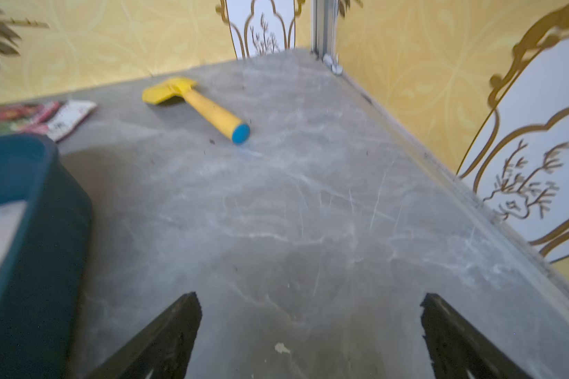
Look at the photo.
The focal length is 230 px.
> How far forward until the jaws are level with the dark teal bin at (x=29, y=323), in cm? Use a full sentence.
The forward distance from the fingertips along the approach axis to the dark teal bin at (x=29, y=323) is 1.0cm.
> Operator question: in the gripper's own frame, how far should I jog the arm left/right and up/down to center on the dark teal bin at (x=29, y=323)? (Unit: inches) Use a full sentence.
The alignment correction needed for the dark teal bin at (x=29, y=323) in the gripper's frame is 5.5in left and 1.1in down.
